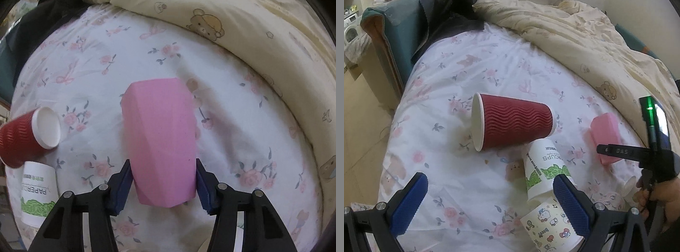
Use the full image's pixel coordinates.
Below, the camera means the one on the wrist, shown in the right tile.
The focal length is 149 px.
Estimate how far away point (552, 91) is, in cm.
34.0
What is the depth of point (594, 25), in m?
0.610
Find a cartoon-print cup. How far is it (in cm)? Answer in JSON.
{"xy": [552, 232], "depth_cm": 12.7}
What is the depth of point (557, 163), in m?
0.172
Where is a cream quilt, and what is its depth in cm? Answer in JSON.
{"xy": [585, 37], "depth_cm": 45.6}
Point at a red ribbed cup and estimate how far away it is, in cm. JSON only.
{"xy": [513, 124], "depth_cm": 19.9}
